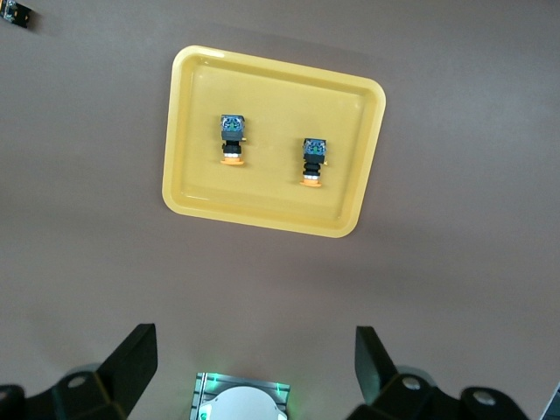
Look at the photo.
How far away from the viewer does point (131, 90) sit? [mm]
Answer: 539
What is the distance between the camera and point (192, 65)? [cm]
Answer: 52.4
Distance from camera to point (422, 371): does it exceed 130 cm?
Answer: no
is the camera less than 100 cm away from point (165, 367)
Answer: yes
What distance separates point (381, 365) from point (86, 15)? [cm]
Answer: 62.3
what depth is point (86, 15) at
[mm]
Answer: 509
